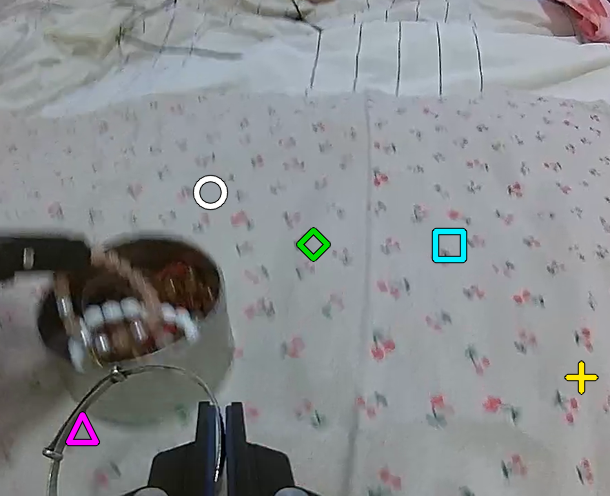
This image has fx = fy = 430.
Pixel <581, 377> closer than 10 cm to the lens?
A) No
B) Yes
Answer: A)
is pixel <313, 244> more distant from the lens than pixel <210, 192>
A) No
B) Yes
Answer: A)
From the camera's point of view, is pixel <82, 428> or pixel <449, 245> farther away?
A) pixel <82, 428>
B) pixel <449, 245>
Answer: B)
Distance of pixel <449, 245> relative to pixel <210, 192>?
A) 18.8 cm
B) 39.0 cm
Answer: A)
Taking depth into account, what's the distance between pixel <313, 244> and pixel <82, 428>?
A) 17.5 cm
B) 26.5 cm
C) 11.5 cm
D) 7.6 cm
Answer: A)
